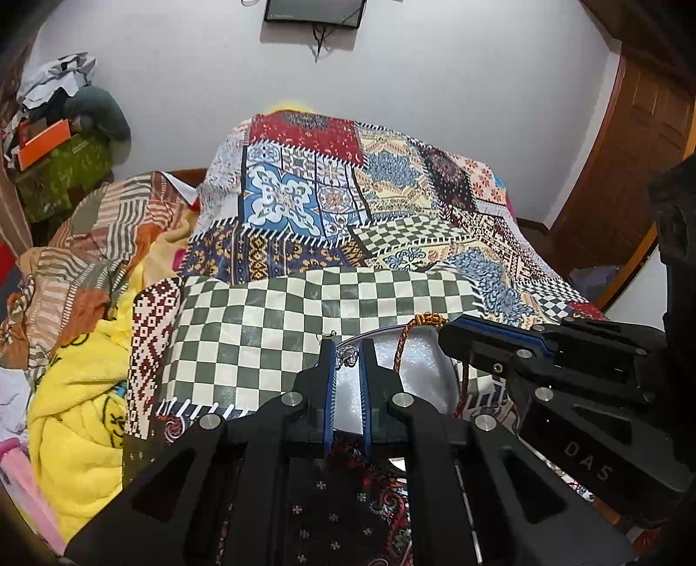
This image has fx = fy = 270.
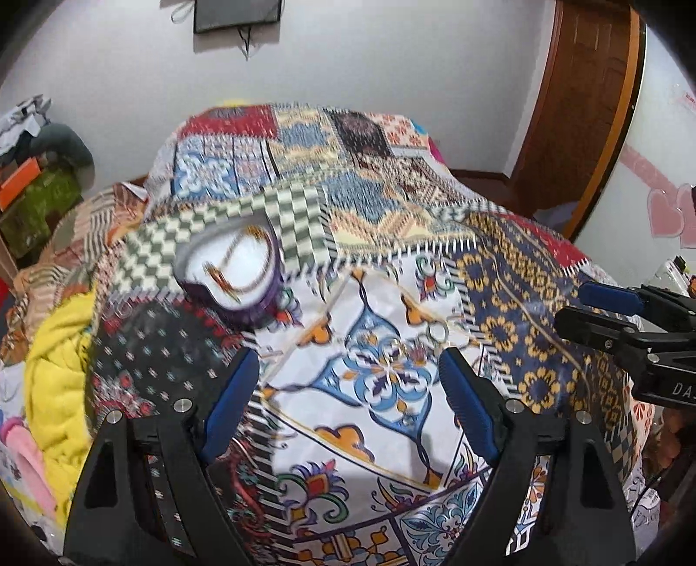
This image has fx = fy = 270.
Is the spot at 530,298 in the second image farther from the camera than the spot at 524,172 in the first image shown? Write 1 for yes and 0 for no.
0
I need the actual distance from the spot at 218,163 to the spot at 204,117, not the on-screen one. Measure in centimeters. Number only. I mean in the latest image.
20
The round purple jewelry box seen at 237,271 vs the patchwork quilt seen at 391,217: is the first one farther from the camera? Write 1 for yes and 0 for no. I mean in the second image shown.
0
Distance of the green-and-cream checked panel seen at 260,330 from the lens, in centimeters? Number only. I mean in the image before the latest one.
18
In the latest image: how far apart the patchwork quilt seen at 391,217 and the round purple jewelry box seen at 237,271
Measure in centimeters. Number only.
18
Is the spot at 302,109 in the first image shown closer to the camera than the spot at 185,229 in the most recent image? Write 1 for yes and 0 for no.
0
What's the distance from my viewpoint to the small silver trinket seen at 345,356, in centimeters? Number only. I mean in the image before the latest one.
18
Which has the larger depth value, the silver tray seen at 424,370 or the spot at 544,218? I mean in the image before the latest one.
spot at 544,218
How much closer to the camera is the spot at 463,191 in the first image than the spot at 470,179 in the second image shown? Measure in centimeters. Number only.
132
